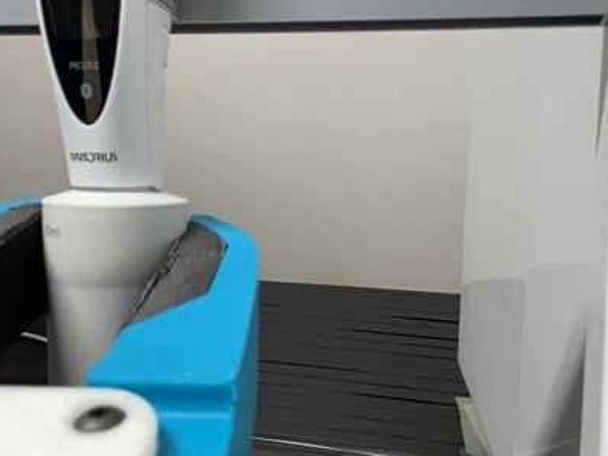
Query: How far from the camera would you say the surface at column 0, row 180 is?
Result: 97.1 centimeters.
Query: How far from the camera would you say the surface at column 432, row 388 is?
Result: 57.9 centimeters.
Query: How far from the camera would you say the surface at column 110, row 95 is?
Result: 12.0 centimeters.
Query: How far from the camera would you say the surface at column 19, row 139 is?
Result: 93.7 centimeters.
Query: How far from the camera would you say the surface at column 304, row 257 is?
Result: 88.0 centimeters.
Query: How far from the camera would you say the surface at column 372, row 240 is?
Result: 83.5 centimeters.
